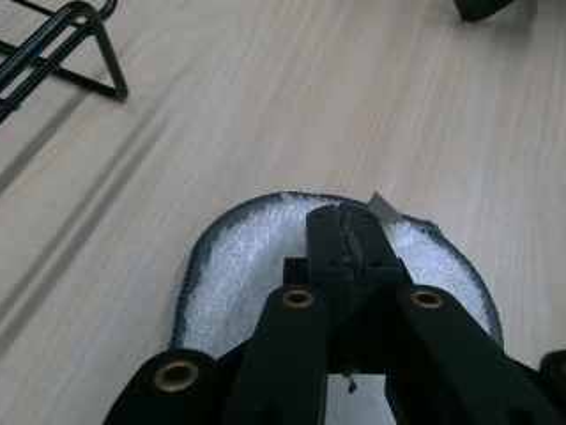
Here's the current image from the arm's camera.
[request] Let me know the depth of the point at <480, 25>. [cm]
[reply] ~19.0 centimeters
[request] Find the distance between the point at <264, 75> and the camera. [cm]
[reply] ~16.7 centimeters
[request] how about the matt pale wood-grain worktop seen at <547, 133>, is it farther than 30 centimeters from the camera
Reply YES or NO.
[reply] NO
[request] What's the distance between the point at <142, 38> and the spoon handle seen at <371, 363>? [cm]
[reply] not in this picture
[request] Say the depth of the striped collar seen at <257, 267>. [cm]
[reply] not visible
